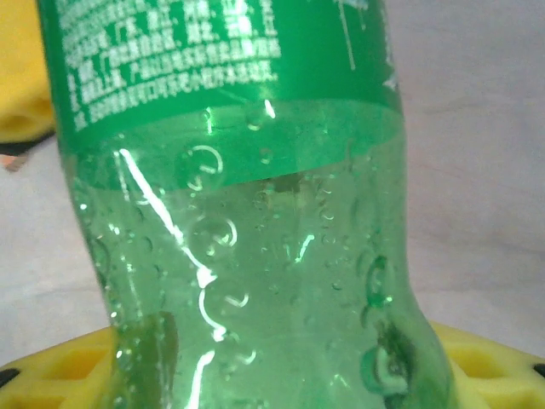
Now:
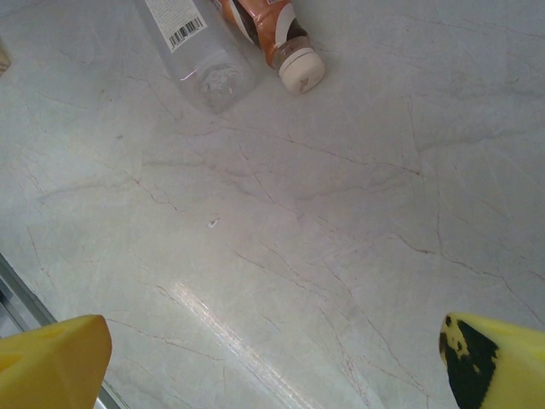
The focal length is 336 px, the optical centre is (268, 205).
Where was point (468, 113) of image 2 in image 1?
[455, 259]
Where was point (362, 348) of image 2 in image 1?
out of view
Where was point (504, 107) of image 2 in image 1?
[489, 257]
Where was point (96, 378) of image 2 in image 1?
on the gripper
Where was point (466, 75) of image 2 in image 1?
[452, 220]
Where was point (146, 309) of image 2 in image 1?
out of view
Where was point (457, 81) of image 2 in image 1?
[444, 225]
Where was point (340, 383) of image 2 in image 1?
out of view
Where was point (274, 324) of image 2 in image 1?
out of view
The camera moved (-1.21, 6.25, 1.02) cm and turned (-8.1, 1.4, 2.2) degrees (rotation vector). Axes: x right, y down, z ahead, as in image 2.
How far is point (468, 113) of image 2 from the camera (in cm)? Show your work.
Same point in image 1: (455, 259)
Lens distortion: small
Corrected for the turn = (455, 259) rotated by (8.1, -1.4, -2.2) degrees = (443, 204)
Shift in y = 204 - 113 = 91 px
Pixels from centre = 204 - 205 = -1 px
Depth = (focal length * move down - pixels from centre * move ahead) / shift = (336 * 6.25 - (-1) * 1.02) / 91 = (2100 - (-1.02)) / 91 = 2101.02 / 91 = 23.1 cm
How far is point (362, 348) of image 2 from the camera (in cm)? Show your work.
Same point in image 1: out of view, so can't triangulate
Estimated depth ≈ 22.3 cm
